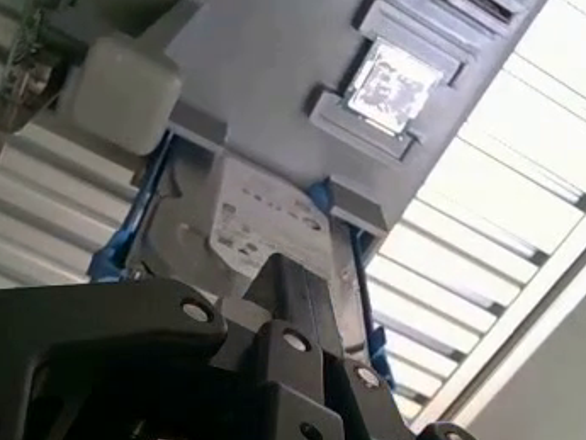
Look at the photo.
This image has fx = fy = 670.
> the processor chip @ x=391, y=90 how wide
About 1.4 inches
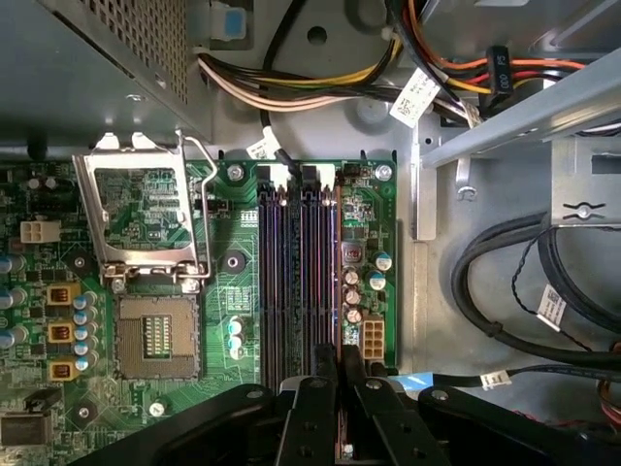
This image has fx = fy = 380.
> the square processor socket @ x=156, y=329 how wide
About 1.6 inches
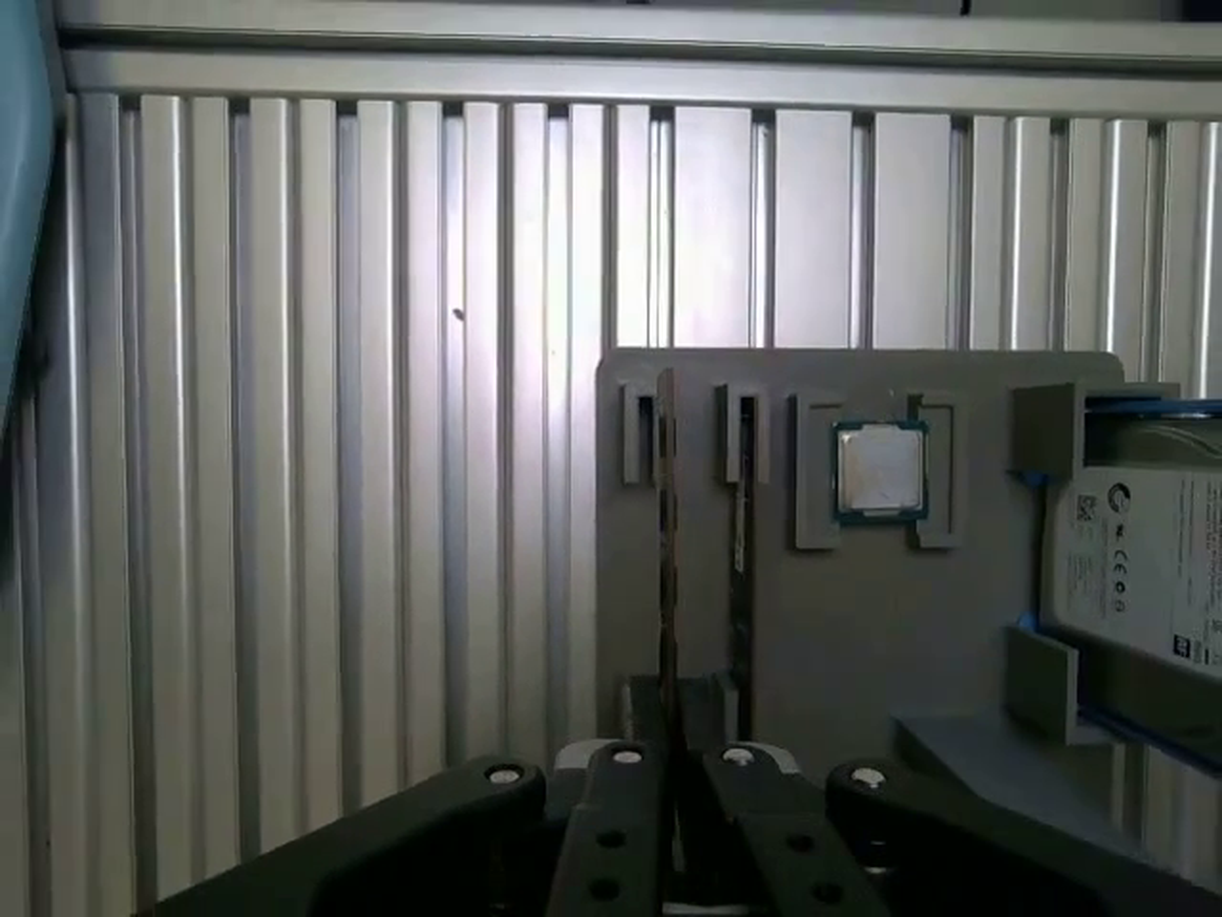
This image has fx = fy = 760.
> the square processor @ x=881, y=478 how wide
About 1.3 inches
